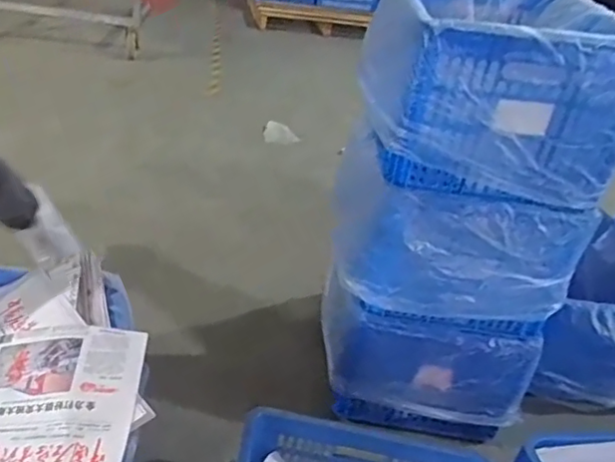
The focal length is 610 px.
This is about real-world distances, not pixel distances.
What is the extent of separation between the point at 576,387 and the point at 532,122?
694mm

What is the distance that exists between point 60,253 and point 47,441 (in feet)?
2.510

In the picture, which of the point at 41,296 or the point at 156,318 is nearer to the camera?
the point at 41,296

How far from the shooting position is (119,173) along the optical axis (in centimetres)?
199.9

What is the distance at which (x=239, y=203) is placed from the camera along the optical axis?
2103 mm

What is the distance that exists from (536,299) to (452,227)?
20.2cm

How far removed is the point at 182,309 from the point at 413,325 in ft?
2.371

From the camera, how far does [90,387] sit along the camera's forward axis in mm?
822

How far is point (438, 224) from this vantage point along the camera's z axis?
103.1 cm

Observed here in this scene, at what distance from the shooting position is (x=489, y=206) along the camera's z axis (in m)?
1.022

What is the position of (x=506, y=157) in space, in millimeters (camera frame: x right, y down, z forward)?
(294, -109, 976)

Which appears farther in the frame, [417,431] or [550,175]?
[417,431]

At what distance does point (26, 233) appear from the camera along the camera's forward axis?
1408mm

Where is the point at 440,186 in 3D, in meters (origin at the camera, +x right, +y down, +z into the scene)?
(0.213, -0.072, 1.050)

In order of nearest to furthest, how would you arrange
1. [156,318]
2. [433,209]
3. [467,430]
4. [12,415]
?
[12,415] < [433,209] < [467,430] < [156,318]

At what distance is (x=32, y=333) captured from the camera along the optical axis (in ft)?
2.935

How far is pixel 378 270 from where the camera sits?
108.1 cm

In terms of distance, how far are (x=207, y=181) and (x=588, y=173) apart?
1325 millimetres

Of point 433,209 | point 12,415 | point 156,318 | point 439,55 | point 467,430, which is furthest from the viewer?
point 156,318

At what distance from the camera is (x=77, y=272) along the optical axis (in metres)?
0.982

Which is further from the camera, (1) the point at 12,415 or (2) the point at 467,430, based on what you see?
(2) the point at 467,430

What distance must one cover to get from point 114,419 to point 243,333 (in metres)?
0.680

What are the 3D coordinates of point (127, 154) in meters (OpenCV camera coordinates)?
(-0.616, -0.260, 2.013)
